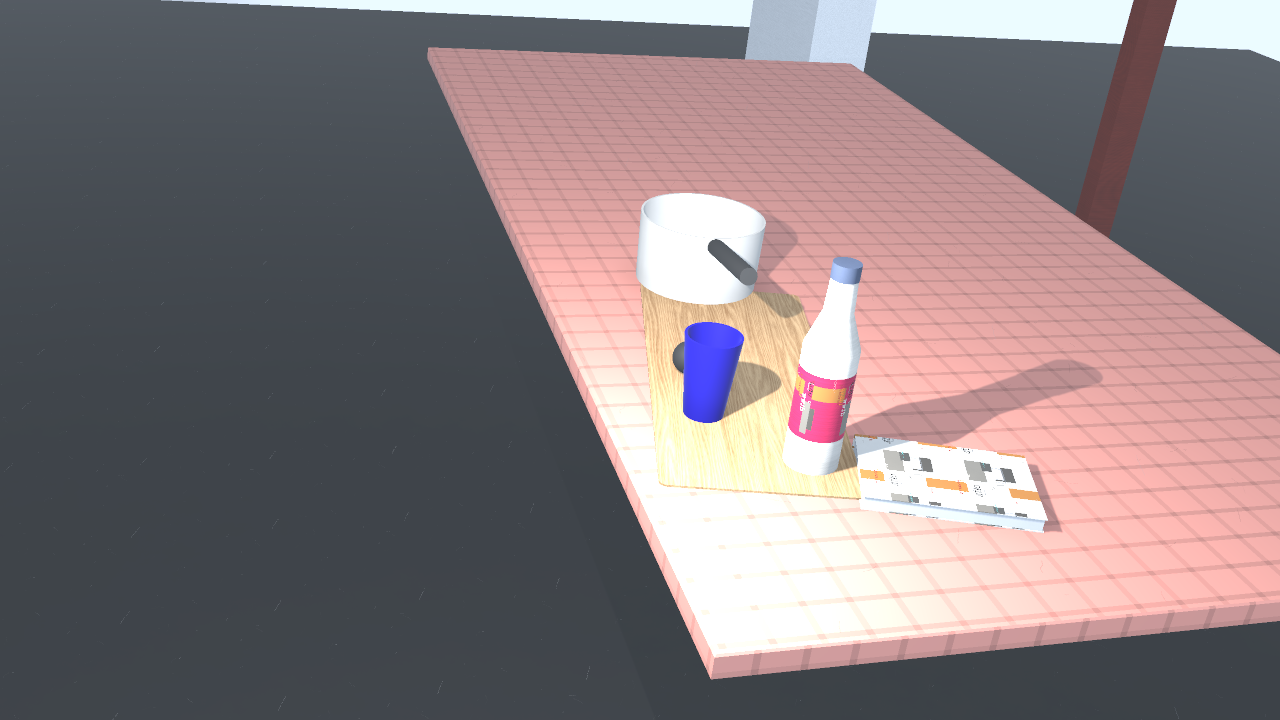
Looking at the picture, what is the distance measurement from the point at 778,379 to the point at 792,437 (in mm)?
201

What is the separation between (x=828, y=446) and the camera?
1357 millimetres

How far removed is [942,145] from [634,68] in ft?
2.272

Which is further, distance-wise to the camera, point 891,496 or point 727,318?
point 727,318

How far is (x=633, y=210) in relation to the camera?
6.652ft

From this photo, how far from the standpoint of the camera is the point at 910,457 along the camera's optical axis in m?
1.399

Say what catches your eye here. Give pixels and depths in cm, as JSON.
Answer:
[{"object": "bottle", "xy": [826, 377], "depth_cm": 131.8}, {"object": "pot", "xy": [697, 257], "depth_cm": 170.0}]

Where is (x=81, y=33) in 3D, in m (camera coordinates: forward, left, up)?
(4.835, 2.075, 1.213)

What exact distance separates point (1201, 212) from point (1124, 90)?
38.25 inches

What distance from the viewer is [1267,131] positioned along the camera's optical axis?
5398 mm

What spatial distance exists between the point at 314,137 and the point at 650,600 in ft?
7.968

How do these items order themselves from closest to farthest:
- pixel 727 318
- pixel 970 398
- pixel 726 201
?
pixel 970 398, pixel 727 318, pixel 726 201

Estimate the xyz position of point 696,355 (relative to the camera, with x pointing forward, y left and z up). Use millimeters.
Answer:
(1406, -61, 5)

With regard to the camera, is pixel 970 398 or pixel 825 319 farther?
pixel 970 398

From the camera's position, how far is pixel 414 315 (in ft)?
9.895

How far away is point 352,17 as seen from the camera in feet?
18.012

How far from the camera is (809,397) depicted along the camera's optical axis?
133.5 centimetres

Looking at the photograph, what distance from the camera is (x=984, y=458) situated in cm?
141.4
